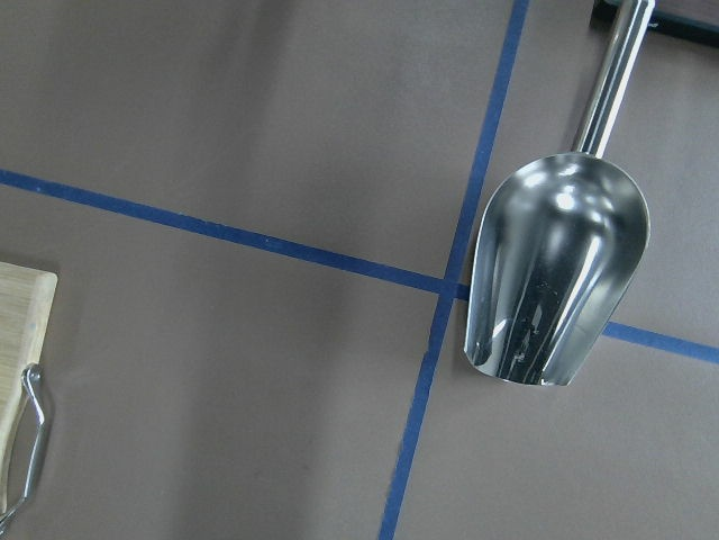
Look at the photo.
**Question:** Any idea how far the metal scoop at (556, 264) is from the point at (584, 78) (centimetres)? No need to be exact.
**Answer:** I'd say 13 centimetres.

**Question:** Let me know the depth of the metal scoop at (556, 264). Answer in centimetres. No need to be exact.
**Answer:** 32 centimetres or so.

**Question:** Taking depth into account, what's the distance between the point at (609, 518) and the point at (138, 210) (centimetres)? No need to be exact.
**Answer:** Approximately 38 centimetres.

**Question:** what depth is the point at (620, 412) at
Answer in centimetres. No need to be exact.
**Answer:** Estimated at 34 centimetres.

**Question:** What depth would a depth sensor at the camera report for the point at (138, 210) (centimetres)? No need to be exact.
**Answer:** Maybe 35 centimetres.

